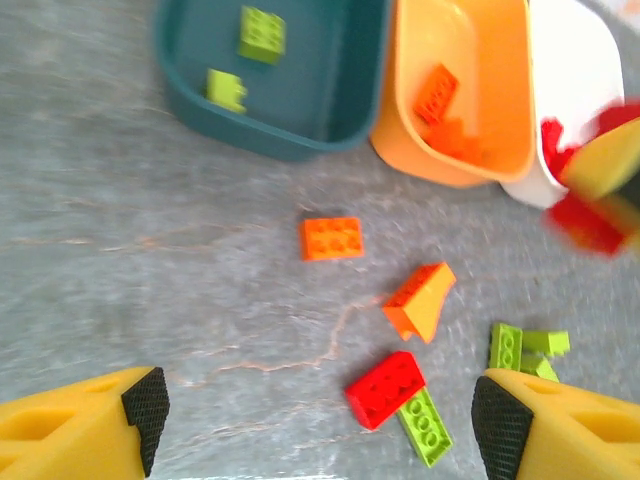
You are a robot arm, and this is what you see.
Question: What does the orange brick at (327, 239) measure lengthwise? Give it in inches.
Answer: I make the orange brick at (327, 239) about 2.0 inches.

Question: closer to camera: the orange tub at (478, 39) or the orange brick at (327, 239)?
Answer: It looks like the orange brick is nearer.

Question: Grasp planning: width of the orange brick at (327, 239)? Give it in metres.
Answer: 0.032 metres, roughly.

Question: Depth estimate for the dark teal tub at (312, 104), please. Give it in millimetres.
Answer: Somewhere near 346 millimetres.

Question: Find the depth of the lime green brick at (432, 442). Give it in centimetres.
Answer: 34.0 centimetres, roughly.

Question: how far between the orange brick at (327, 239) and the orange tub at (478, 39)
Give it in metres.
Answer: Straight line: 0.321 metres.

